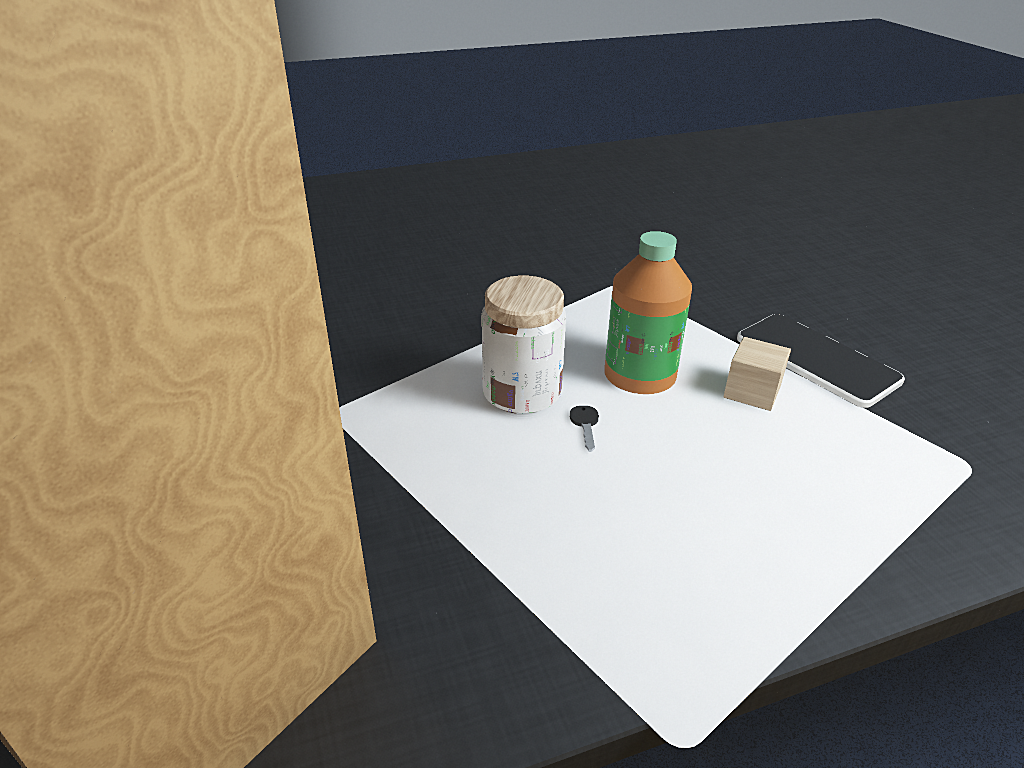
> I'm wondering how far the key seen at (585, 421) is from the jar seen at (523, 344). Give it in inches. Number only.
3.6
> Distance between the surface at (203, 665) and the phone seen at (827, 361) please
Give it in inches. Number only.
23.4
> How far does the jar seen at (523, 344) lie from the point of view of this shot, in inches? Number only.
24.1
> depth of the key seen at (585, 421)
Give it in inches. Number only.
25.5
> I'd like to know the distance between the surface at (236, 9) and the block seen at (756, 373). Give it in inches. Number only.
20.4
